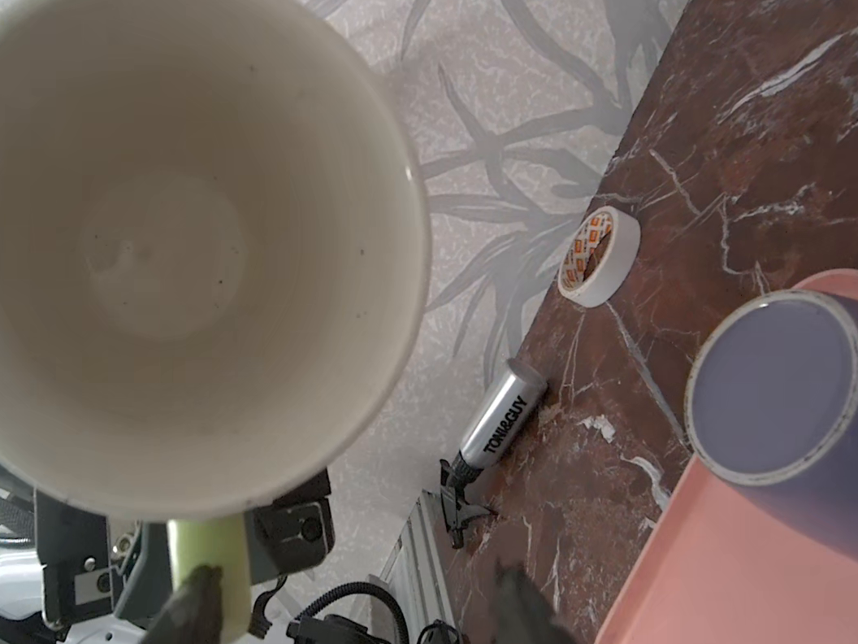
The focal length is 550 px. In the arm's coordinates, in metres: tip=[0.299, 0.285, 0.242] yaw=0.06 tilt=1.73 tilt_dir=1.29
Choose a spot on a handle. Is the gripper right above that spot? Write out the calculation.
Handle: at (208, 550)
Where the gripper would land: right of the image
Error right in the image ≈ -0.010 m
Error up in the image ≈ 0.011 m
Image right, in the arm's axes = (cos(yaw), sin(yaw)) = (cos(0.06), sin(0.06)) = (0.998, 0.060)
Image up, in the arm's axes = (-sin(yaw), cos(yaw)) = (-0.060, 0.998)
Move = error right × image right + error up × image up = -0.010 × (0.998, 0.060) + 0.011 × (-0.060, 0.998) = (-0.011, 0.010) m
Goal = tip + move = (0.299, 0.285) + (-0.011, 0.010) = (0.288, 0.295) m
Distance to move = √((-0.011)² + 0.010²) = 0.015 m
Lined up (within 0.02 m)? 0.015 < 0.02, so yes
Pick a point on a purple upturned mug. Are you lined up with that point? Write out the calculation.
Purple upturned mug: at (787, 393)
Where the gripper would land: right of the image
Error right in the image ≈ 0.073 m (as if seen from straight overhead; perspective puts the point's pixel left of the landing spot)
Error up in the image ≈ 0.102 m
Image right, in the arm's axes = (cos(yaw), sin(yaw)) = (cos(0.06), sin(0.06)) = (0.998, 0.060)
Image up, in the arm's axes = (-sin(yaw), cos(yaw)) = (-0.060, 0.998)
Move = error right × image right + error up × image up = 0.073 × (0.998, 0.060) + 0.102 × (-0.060, 0.998) = (0.067, 0.106) m
Goal = tip + move = (0.299, 0.285) + (0.067, 0.106) = (0.366, 0.391) m
Distance to move = √(0.067² + 0.106²) = 0.125 m
Lined up (within 0.02 m)? 0.125 ≥ 0.02, so no
